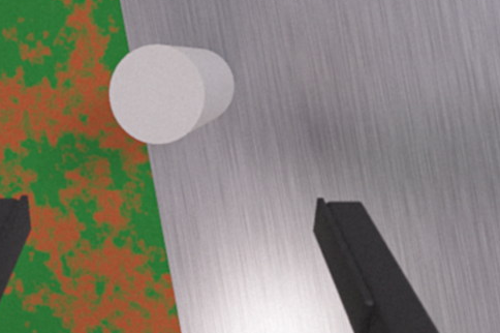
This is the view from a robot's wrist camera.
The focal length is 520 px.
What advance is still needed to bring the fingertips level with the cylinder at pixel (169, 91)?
About 2.9 in, forward only.
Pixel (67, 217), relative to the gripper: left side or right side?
Confirmed: left.
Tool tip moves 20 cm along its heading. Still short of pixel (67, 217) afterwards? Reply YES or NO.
NO
